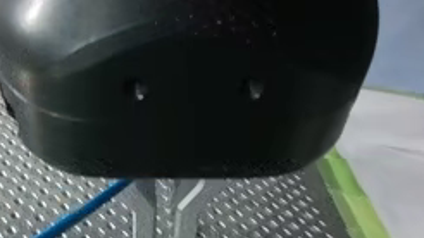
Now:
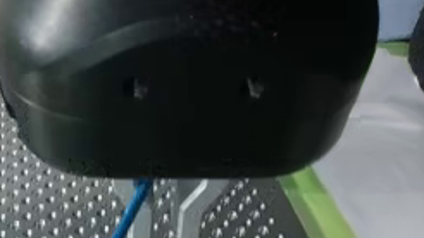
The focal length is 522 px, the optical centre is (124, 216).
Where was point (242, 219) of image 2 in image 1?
[289, 205]
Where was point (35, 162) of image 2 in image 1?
hidden
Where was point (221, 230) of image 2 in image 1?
[270, 210]
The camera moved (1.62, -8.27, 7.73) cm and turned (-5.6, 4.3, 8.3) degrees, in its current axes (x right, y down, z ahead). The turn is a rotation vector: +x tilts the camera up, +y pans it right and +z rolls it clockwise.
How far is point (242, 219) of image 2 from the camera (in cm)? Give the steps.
Match in image 1: (289, 205)
Lens distortion: small
Corrected for the turn = (289, 205) rotated by (5.6, -4.3, -8.3) degrees = (241, 134)
Parallax in y = 134 - 219 = -85 px
Pixels from centre = 134 - 216 = -82 px
Depth = (focal length · move down - pixels from centre · move ahead) / parallax = (522 · (-8.27) - (-82) · 7.73) / (-85) = (-4316.94 - (-633.86)) / (-85) = -3683.08 / (-85) = 43.3 cm
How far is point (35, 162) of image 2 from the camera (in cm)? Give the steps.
Match in image 1: hidden, so can't triangulate
Depth by eye ≈ 47.3 cm
